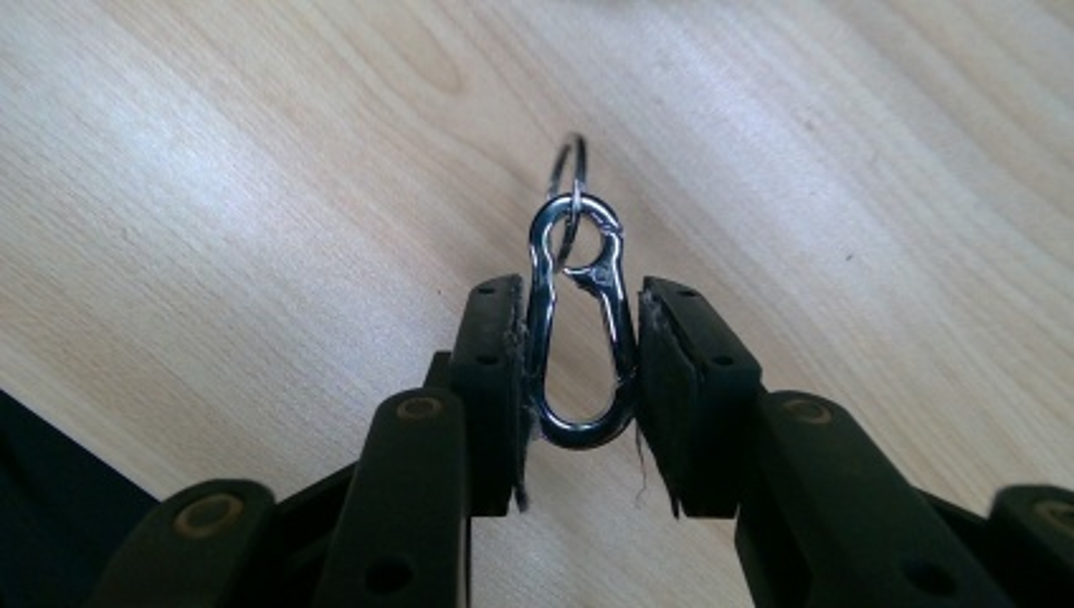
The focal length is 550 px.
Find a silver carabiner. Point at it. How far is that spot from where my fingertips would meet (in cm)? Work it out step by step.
Where the fingertips would meet: pixel (579, 335), depth ≈ 11.2 cm
Silver carabiner: pixel (599, 277), depth ≈ 11.2 cm
Ahead = object depth - fingertip depth = 11.2 - 11.2 = 0.0 cm
Right of the fingertips ≈ 0.4 cm
Down from the fingertips ≈ -1.2 cm
Total distance = √(ahead² + right² + down²) = √(0.0² + 0.4² + (-1.2)²) = 1.3 cm
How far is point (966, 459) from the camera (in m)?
0.16
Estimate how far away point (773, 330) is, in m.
0.15
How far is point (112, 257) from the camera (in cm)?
13.8
